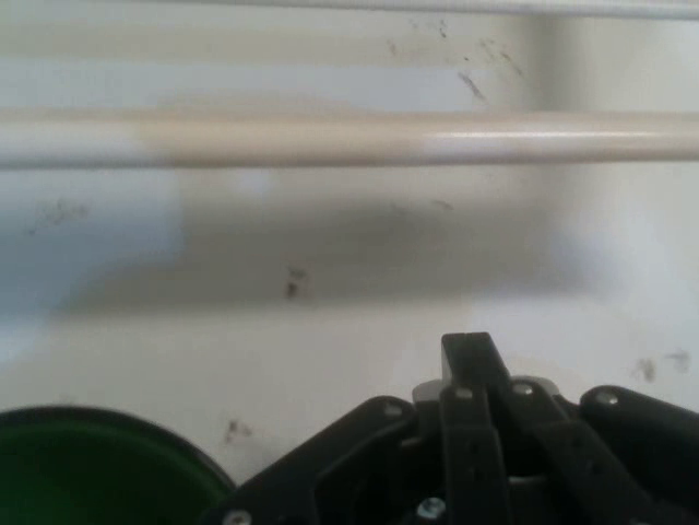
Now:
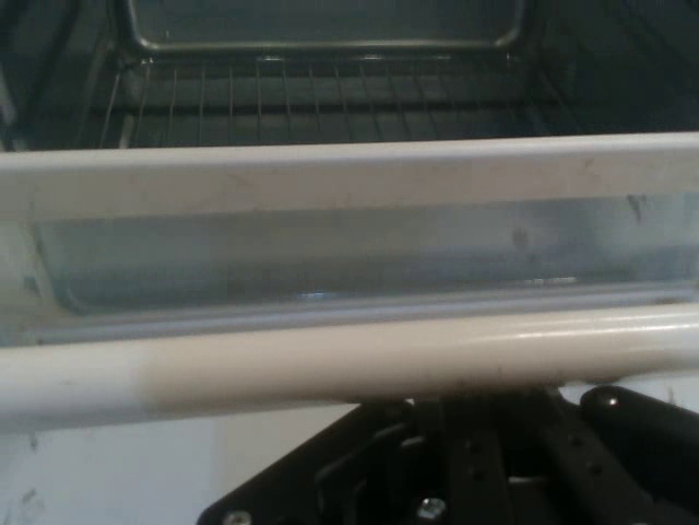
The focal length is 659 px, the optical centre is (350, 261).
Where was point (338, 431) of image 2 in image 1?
on the gripper
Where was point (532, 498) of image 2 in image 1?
on the gripper
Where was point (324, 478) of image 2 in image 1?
on the gripper
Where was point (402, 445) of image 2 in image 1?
moved
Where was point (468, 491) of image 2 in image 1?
on the gripper
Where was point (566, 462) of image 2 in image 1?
on the gripper
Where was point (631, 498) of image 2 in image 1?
on the gripper
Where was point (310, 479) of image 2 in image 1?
on the gripper
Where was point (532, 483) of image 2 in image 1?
on the gripper
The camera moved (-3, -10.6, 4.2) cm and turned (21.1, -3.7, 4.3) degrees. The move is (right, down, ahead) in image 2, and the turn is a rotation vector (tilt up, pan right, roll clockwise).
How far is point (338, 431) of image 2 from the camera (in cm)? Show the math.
Match in image 1: it moves with the camera, so can't triangulate
Depth ≈ 12.4 cm
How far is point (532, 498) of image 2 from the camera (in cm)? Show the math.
Match in image 1: it moves with the camera, so can't triangulate
Depth ≈ 11.1 cm
